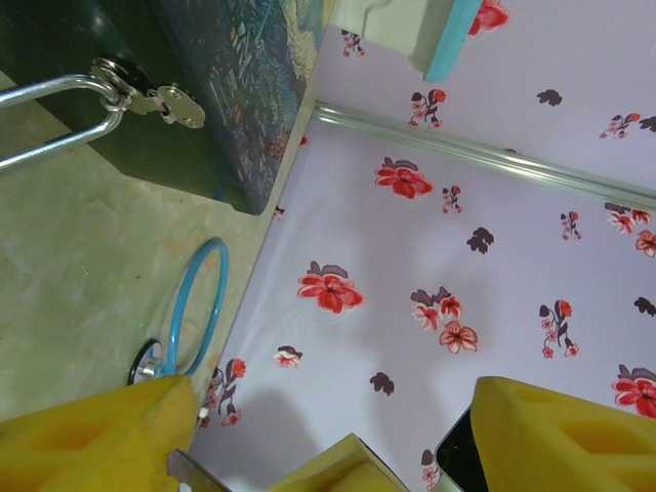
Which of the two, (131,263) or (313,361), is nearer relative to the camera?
(131,263)

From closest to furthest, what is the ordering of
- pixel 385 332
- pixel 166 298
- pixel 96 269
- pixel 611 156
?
pixel 96 269 → pixel 166 298 → pixel 385 332 → pixel 611 156

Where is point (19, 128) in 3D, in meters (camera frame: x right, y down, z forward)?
(-0.124, -0.047, 0.161)

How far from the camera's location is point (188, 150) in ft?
0.54

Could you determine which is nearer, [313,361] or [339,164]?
[313,361]

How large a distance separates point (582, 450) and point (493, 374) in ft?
2.32

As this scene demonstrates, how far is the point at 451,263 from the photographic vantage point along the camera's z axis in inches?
30.06

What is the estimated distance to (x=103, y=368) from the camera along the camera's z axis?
27.6 centimetres

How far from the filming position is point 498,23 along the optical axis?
0.59 meters

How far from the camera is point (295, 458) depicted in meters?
0.63

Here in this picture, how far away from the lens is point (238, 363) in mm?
673

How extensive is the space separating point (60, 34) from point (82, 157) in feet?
0.34

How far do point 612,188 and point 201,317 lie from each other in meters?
0.84

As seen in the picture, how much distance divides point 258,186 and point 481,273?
0.64 m

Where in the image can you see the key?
(191,472)

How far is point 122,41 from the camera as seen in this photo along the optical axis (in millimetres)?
104

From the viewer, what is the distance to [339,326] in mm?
707

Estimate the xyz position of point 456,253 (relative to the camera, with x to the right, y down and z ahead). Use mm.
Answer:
(247, 15, 772)
